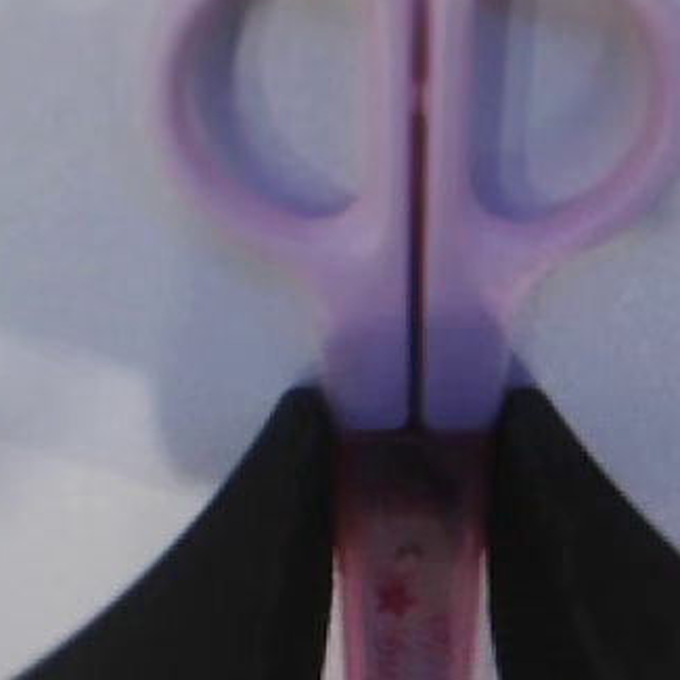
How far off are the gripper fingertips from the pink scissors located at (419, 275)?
0.024 m

